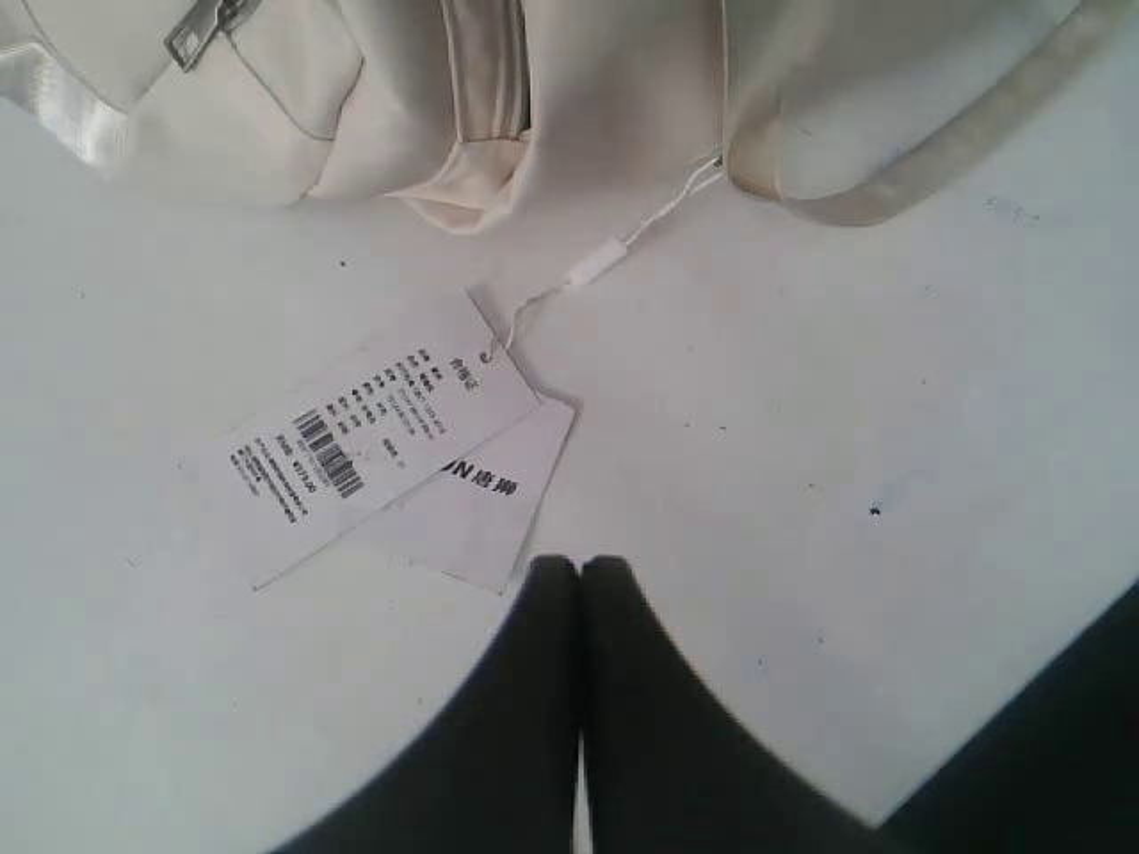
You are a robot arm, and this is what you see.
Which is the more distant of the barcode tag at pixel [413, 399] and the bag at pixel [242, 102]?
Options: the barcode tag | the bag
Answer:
the barcode tag
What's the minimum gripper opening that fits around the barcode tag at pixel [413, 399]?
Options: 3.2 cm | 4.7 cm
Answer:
4.7 cm
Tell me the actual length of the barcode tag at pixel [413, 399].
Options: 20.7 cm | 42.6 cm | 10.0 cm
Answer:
10.0 cm
